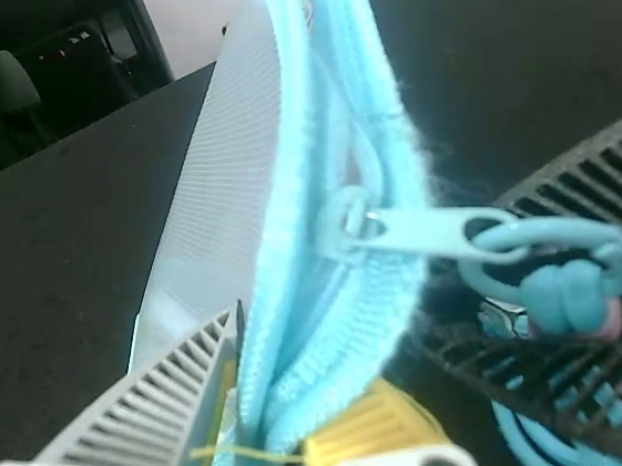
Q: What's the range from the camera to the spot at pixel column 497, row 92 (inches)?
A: The spot at pixel column 497, row 92 sits about 14.6 inches away.
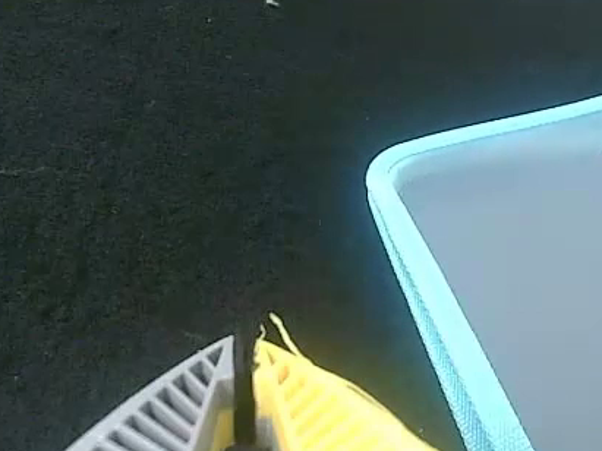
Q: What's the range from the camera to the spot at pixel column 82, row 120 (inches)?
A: The spot at pixel column 82, row 120 sits about 16.0 inches away.
